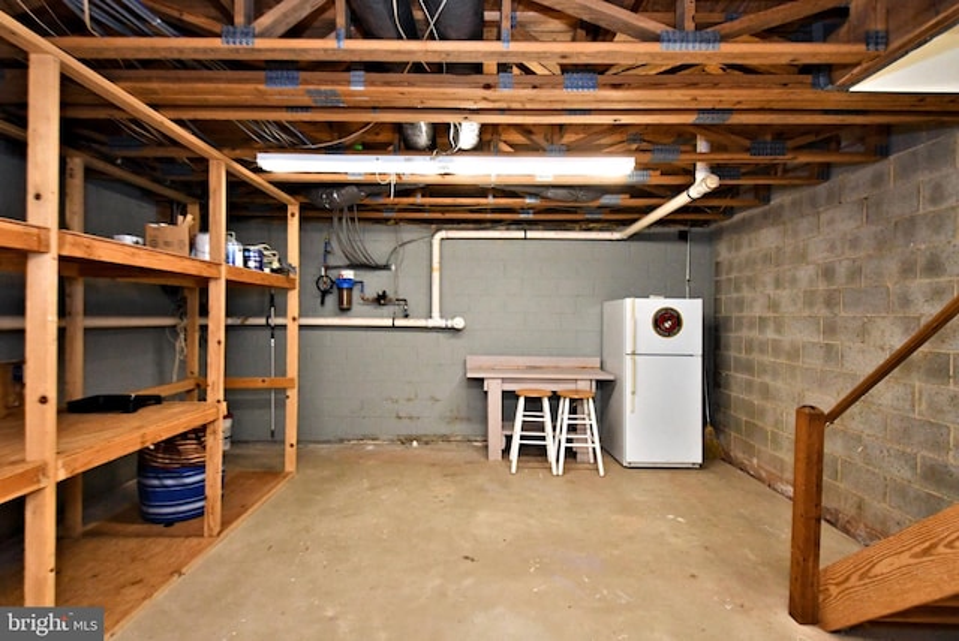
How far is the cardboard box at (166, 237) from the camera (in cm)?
231.4
